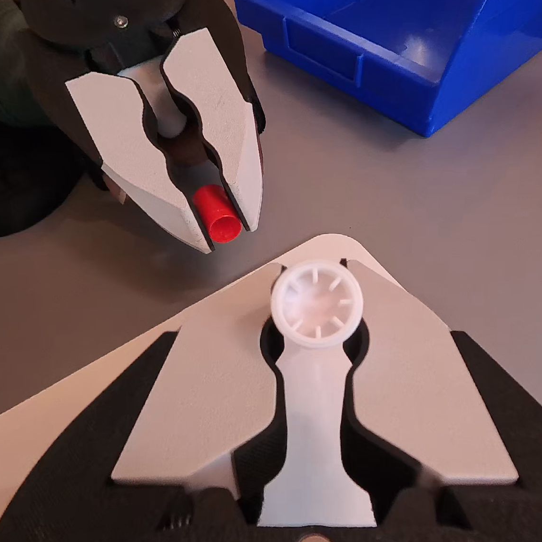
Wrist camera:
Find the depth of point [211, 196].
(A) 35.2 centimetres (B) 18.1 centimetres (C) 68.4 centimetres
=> B
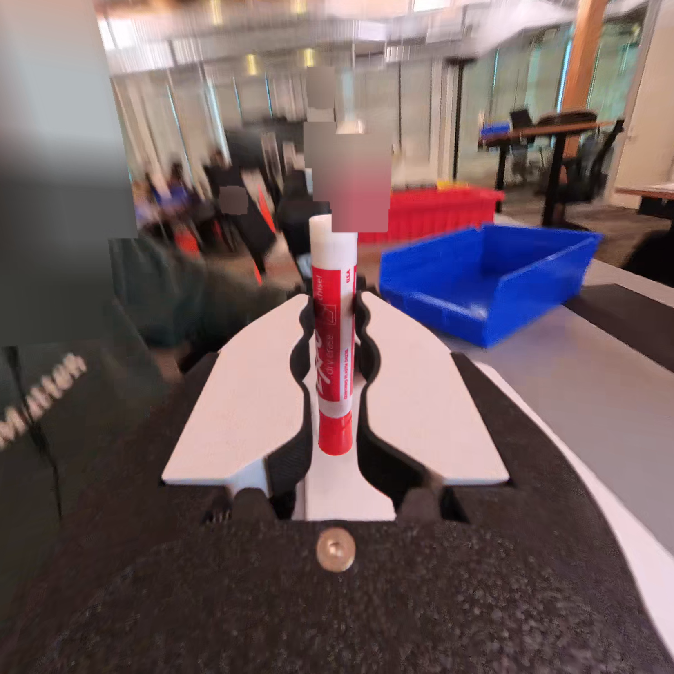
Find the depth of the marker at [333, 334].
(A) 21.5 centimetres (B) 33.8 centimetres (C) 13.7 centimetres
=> C
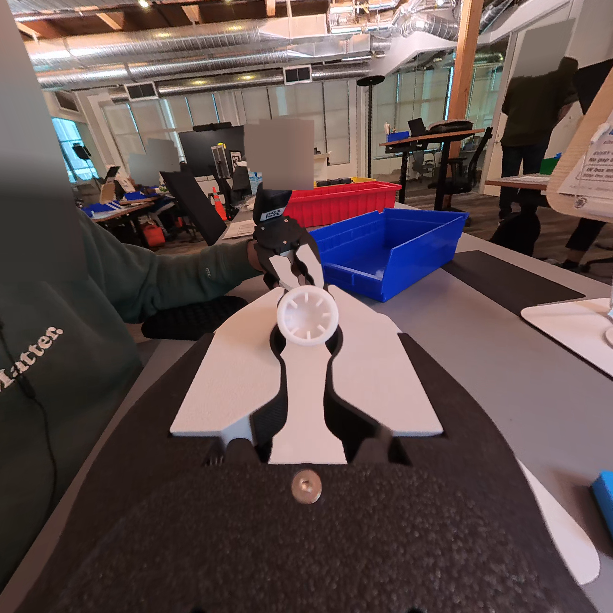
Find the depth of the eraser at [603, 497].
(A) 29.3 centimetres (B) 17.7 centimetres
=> B
